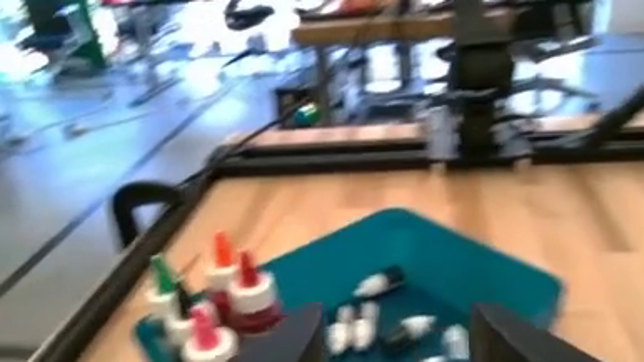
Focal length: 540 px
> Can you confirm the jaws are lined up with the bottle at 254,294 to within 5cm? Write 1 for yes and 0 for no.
0
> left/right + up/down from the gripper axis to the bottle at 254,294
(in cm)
7.2cm left, 9.7cm down
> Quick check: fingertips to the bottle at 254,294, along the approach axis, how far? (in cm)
About 21.0cm
